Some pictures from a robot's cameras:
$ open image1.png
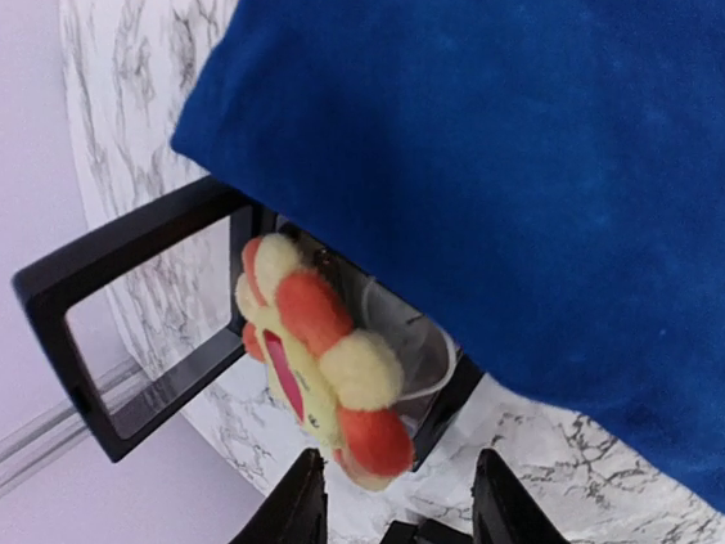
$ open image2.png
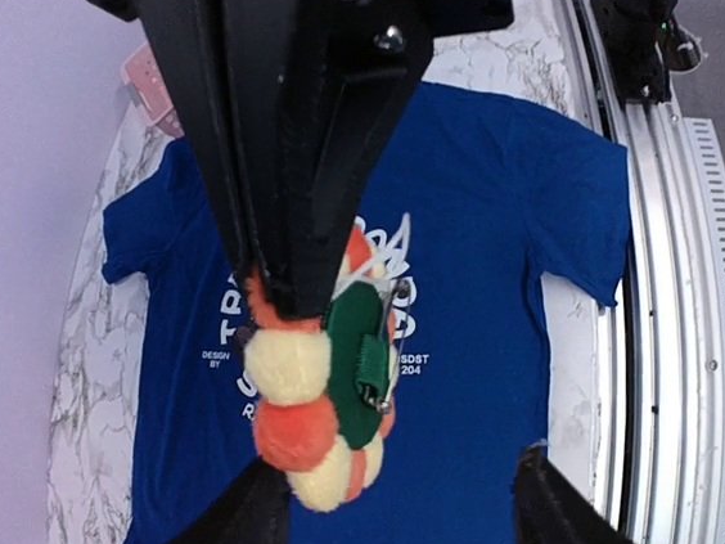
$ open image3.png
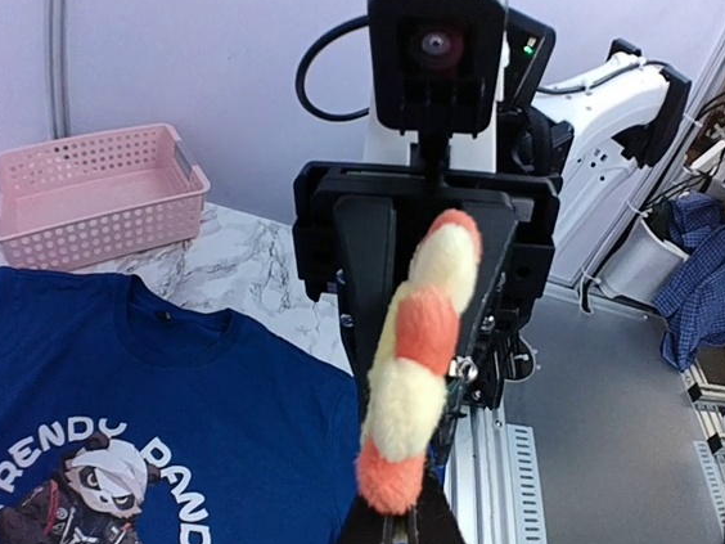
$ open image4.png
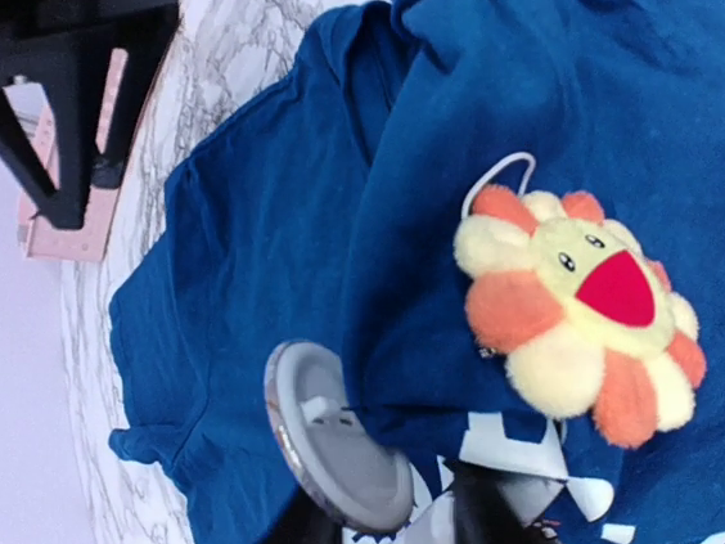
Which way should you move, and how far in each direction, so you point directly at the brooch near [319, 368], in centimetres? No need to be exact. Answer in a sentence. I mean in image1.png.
Move 2 centimeters to the left and 3 centimeters up.

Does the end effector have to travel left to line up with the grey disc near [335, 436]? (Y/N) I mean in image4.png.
Y

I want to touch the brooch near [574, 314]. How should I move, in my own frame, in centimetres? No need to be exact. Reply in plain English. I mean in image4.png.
3 centimeters to the right, 4 centimeters up and 0 centimeters forward in the hand's frame.

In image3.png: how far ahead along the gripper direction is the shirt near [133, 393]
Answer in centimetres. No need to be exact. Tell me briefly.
About 21 centimeters, forward only.

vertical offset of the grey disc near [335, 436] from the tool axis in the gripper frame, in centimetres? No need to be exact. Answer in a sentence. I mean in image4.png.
That's 2 centimeters up, gripper frame.

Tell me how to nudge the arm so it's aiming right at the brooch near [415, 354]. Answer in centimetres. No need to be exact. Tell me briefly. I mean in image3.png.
0 centimeters to the right and 4 centimeters up.

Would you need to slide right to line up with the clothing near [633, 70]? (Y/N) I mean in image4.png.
Y

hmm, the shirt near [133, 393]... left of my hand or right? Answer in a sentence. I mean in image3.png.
I'm going with left.

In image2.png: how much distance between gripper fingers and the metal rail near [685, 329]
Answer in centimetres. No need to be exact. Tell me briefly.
Estimated at 38 centimeters.

